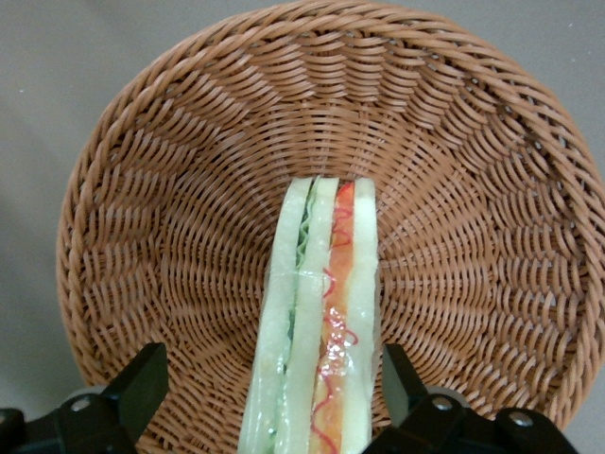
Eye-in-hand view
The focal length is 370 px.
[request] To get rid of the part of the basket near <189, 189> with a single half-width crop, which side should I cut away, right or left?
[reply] left
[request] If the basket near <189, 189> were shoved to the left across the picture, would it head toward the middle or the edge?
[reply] the edge
